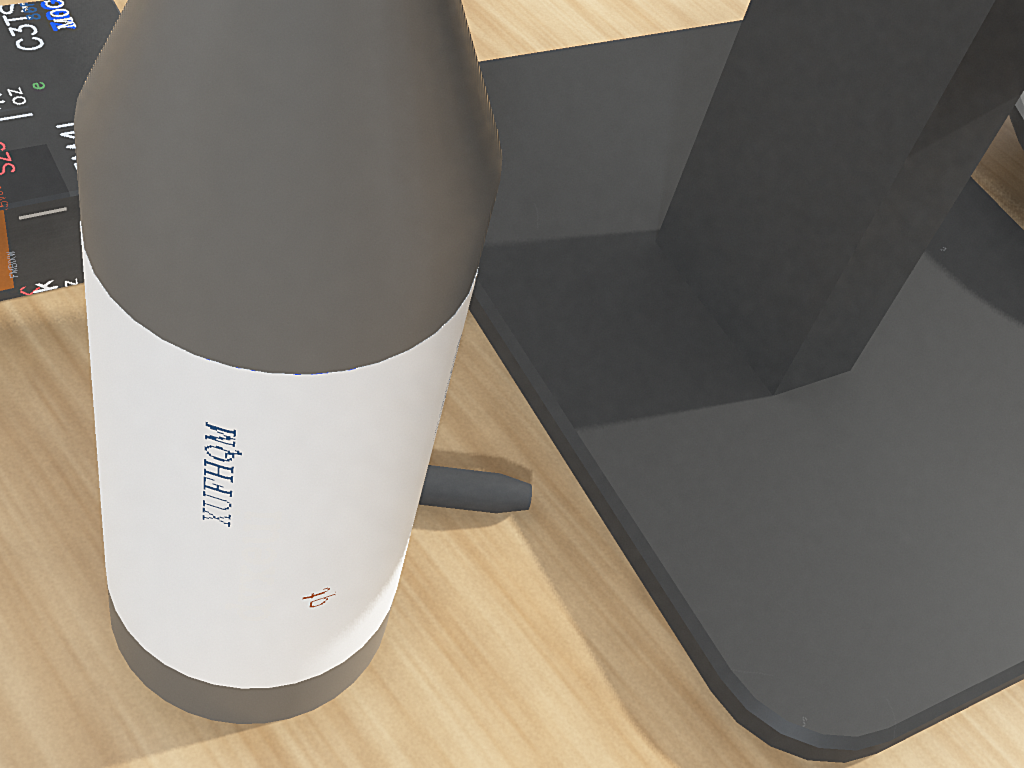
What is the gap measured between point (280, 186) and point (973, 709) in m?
0.20

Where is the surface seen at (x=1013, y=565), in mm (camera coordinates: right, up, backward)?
(114, -41, -291)

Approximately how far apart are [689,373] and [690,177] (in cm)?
4.9

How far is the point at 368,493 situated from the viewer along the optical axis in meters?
0.19

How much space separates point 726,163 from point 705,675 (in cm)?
11.9

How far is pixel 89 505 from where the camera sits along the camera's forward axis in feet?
0.87

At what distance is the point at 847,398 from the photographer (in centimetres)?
31.5

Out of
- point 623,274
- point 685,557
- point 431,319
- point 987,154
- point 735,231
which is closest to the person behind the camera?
point 431,319

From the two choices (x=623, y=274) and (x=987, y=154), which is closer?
(x=623, y=274)

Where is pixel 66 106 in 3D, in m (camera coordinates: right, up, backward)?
(-0.103, 0.064, -0.297)

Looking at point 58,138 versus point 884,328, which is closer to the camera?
point 58,138

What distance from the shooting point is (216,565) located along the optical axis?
0.20 m

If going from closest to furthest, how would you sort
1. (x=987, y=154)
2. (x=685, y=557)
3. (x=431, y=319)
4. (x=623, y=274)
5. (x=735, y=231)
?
(x=431, y=319) → (x=685, y=557) → (x=735, y=231) → (x=623, y=274) → (x=987, y=154)

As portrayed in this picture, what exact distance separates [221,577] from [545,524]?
0.10 meters

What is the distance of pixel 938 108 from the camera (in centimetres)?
24.5

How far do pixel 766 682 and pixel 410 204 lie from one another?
0.485ft

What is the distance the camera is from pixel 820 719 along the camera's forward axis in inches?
10.07

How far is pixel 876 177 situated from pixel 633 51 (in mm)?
147

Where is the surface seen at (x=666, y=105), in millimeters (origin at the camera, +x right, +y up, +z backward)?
(45, 82, -377)

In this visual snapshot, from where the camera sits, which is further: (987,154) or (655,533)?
(987,154)

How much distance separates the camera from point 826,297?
0.28 m

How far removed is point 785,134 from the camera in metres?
0.28

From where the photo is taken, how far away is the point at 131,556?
0.21 m
